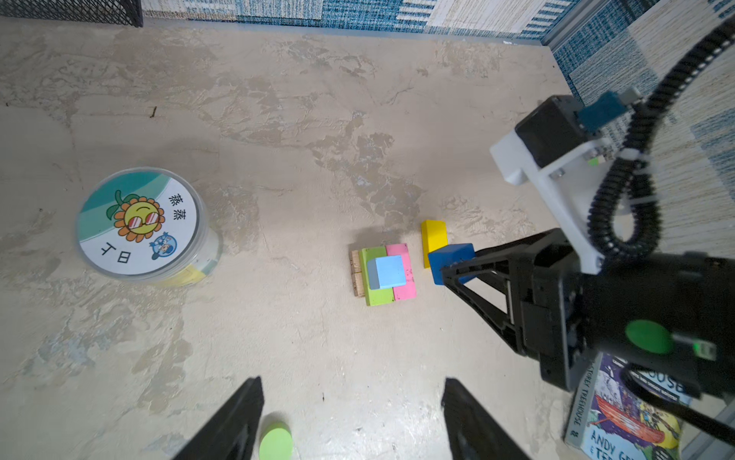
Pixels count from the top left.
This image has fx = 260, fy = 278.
1. The dark-blue cube at (449,259) - right of the hand or not?
yes
2. Horizontally speaking, is the round tin at (139,223) right of the tool tip?
no
3. From the camera, how far is the dark-blue cube at (449,259)?
The camera is 23.7 cm from the dark-blue cube at (449,259).
4. How far away along the pointing direction is the round tin at (139,223) from the gripper fingertips?
Roughly 11.2 cm.
